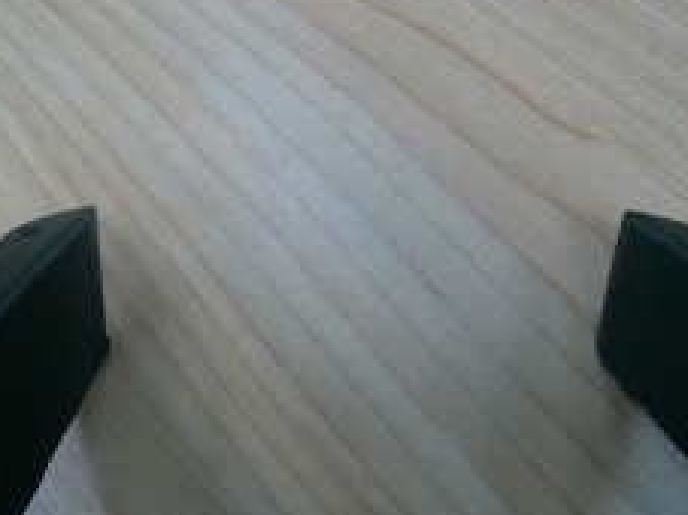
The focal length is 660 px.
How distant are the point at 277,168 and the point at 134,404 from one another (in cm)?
4.7

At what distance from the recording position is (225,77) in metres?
0.125

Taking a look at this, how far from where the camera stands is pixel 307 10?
13.4 cm

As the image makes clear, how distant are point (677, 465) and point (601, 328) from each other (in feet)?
0.070

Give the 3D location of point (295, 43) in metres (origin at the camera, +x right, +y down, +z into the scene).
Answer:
(-0.010, -0.043, 0.130)

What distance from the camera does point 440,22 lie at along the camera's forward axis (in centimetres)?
13.4

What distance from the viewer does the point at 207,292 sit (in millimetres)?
106

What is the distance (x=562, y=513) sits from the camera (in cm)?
9.7

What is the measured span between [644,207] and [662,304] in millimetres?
42

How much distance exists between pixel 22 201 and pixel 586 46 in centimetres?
11.2

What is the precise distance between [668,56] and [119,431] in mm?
124

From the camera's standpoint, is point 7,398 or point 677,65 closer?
point 7,398

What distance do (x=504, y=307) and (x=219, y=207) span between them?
50 mm

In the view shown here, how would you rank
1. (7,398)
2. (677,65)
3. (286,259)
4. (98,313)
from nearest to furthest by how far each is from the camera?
(7,398) → (98,313) → (286,259) → (677,65)

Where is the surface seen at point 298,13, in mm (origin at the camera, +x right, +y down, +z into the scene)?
(-10, -50, 133)

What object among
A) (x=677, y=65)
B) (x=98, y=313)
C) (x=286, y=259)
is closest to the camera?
(x=98, y=313)

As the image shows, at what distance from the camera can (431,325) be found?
4.21 inches

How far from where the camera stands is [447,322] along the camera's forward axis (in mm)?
107

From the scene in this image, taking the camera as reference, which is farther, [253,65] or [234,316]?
[253,65]

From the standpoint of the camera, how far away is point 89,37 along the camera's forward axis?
0.127 metres

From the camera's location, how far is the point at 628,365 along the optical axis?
3.67 inches

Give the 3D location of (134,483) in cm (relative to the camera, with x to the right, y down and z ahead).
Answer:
(-3.0, 3.2, 9.3)

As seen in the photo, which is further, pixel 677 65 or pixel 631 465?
pixel 677 65
